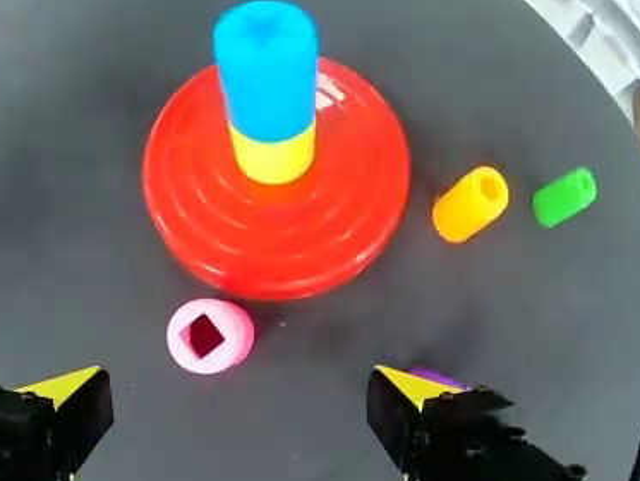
Operator: How far is the point at <374, 421> from where the picture was taken?
[1] 11.3 cm [2] 17.8 cm [3] 7.1 cm
Robot: [1] 11.3 cm
Operator: So how much further back is the point at <467, 102> than the point at <208, 170>, then?
[1] 8.0 cm [2] 5.4 cm
Robot: [2] 5.4 cm
Operator: From this vantage point, how far off is the point at <553, 292>?
[1] 22.7 cm [2] 100.9 cm [3] 212.5 cm [4] 47.9 cm
Robot: [1] 22.7 cm
Operator: How far away does the point at <271, 14> sit from the point where this was shot?
[1] 8.2 cm [2] 11.7 cm
Robot: [2] 11.7 cm
Operator: What's the distance to the point at <512, 275> from the camera position?
[1] 47.9 cm [2] 100.6 cm [3] 22.8 cm
Robot: [3] 22.8 cm
Operator: how far away is the point at <86, 275> from the camera in this shot
[1] 30.8 cm [2] 20.5 cm
Robot: [2] 20.5 cm
Operator: Report the point-to-point distance between the point at <553, 292> and the point at <467, 102>.
[1] 62.0 cm [2] 31.2 cm [3] 7.9 cm [4] 15.7 cm
Robot: [4] 15.7 cm
Operator: how far between the point at <271, 14> and the point at <86, 275>
[1] 19.8 cm [2] 7.6 cm [3] 4.7 cm [4] 12.2 cm
Robot: [1] 19.8 cm
